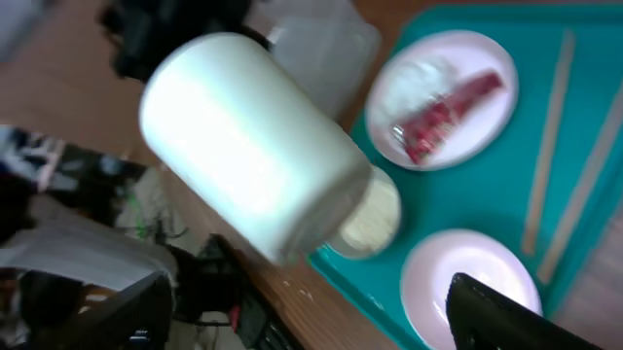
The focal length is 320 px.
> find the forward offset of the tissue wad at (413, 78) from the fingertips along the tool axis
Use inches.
14.6 inches
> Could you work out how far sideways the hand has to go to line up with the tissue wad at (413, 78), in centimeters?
right by 13.9 centimeters
